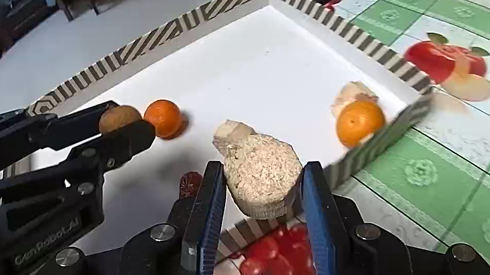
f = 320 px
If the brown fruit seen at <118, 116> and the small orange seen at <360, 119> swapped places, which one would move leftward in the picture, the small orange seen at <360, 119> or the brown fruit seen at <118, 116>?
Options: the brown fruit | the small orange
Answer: the small orange
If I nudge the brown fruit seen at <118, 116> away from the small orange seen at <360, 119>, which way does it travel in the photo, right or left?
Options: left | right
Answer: left
